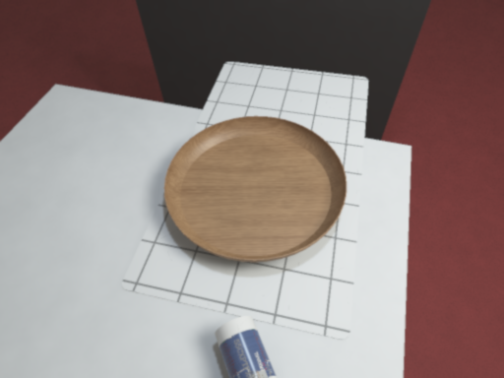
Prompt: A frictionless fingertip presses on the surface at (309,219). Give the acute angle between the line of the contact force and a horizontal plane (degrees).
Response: 90 degrees.

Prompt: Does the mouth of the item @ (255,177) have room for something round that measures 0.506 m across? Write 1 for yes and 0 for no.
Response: 0

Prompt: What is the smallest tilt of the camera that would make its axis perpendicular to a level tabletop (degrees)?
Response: 37 degrees.

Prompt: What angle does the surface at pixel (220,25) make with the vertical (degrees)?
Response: 0 degrees.

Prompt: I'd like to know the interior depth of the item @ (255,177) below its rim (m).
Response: 0.025 m.

